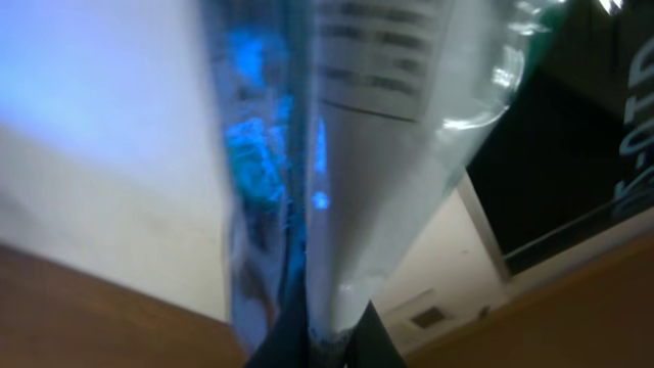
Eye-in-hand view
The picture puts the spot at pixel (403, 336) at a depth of 636 mm.
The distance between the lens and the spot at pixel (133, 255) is 349 mm.
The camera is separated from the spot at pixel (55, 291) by 311 mm.
